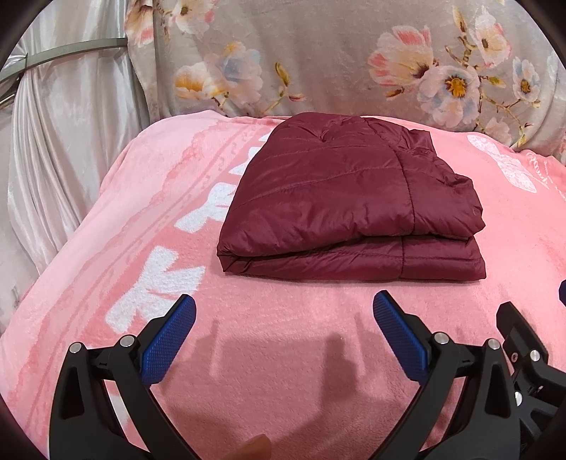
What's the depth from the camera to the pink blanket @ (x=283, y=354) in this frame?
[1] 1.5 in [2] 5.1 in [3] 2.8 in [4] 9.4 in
[2]
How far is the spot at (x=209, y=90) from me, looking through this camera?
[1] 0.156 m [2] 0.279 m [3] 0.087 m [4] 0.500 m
[4]
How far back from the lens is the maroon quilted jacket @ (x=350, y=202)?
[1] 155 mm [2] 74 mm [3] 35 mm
[1]
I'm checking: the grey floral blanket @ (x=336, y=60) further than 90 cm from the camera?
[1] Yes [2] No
[2]
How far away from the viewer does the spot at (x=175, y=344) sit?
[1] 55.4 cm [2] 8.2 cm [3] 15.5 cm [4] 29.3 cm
[2]
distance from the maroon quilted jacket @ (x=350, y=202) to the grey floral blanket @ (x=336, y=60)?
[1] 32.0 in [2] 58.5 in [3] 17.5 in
[3]
